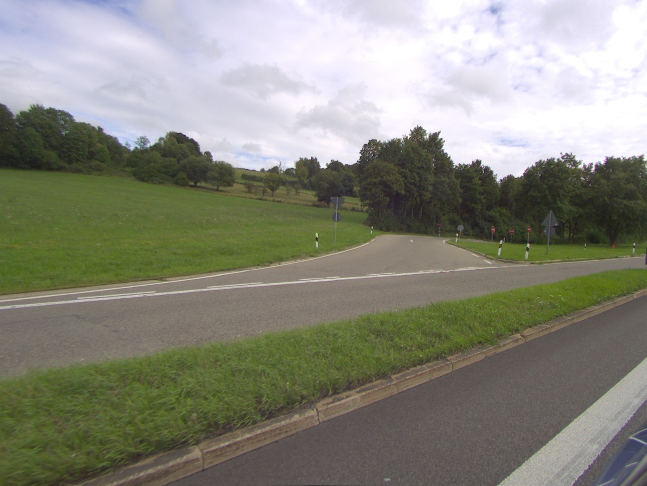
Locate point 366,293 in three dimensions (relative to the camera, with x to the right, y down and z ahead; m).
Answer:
(1.05, 1.20, 9.89)

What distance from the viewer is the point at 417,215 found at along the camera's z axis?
74358 millimetres

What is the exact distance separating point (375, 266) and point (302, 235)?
51.0 ft

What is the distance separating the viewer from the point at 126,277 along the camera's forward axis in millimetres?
11480

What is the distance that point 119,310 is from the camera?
739cm

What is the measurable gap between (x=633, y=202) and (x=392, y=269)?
67.1m

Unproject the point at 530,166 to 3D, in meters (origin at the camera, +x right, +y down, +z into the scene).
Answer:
(36.31, -12.96, 70.68)

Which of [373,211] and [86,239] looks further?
[373,211]

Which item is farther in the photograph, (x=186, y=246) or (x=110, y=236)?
(x=110, y=236)

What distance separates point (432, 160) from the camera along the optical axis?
6765 cm

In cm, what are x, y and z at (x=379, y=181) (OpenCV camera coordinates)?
(841, -903, 6089)

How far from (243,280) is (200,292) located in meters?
2.48

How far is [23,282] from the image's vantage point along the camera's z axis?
9772 millimetres

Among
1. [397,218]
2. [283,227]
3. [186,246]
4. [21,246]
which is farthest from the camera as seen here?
[397,218]

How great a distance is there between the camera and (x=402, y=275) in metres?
14.2

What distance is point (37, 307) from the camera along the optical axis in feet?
24.7

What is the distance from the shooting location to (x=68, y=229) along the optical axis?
21.2 metres

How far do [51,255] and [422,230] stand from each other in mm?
65746

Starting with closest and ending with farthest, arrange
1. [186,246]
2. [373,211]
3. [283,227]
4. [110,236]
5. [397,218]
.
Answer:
[186,246]
[110,236]
[283,227]
[373,211]
[397,218]

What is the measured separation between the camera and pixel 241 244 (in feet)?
69.9

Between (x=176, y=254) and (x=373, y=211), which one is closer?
(x=176, y=254)

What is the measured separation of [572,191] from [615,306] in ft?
227

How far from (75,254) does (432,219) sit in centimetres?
6820
